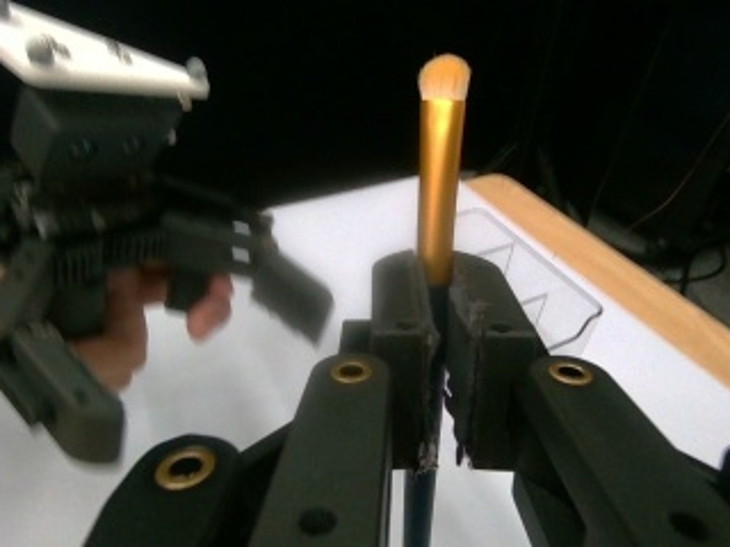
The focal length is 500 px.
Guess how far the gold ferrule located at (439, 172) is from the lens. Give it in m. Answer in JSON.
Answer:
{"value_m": 0.085}
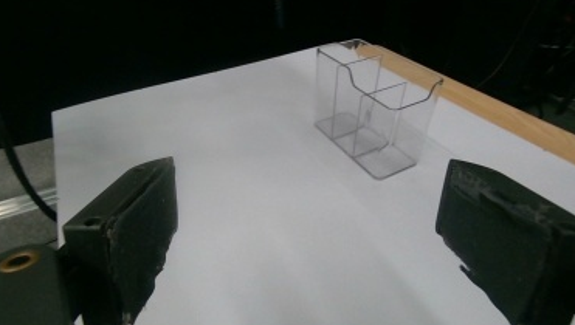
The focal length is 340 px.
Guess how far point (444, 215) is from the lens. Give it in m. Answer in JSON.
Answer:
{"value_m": 0.086}
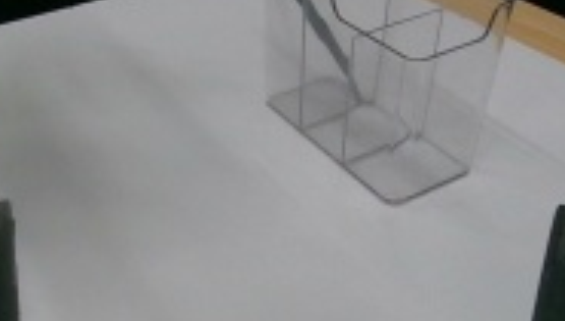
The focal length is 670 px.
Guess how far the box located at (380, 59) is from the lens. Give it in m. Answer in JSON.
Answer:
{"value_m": 0.323}
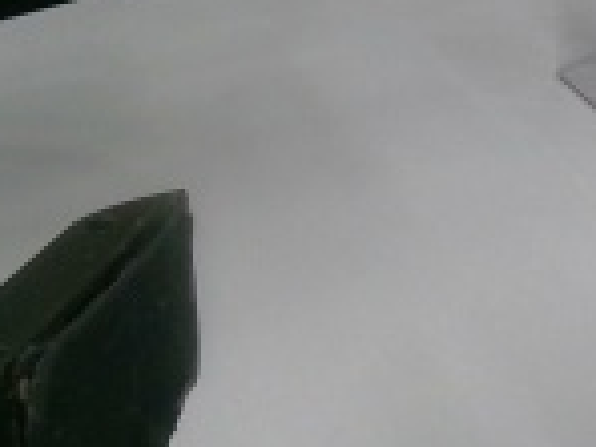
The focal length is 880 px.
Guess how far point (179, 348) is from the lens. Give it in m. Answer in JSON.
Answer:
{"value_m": 0.091}
